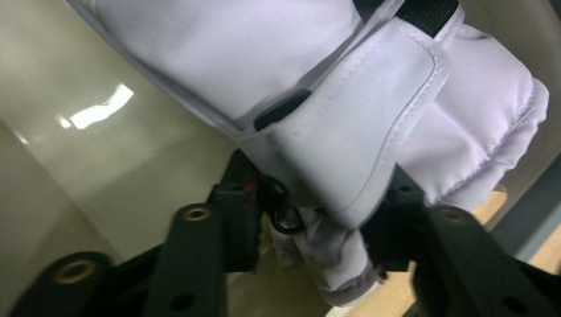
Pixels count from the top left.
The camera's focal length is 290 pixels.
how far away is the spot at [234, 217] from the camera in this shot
Roughly 76 millimeters
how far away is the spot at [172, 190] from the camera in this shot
Roughly 157 millimeters
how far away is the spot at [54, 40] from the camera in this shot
Roughly 141 millimeters
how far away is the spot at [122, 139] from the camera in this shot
Roughly 149 millimeters
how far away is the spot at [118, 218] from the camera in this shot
Roughly 148 millimeters
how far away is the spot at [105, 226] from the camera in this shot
Roughly 146 millimeters
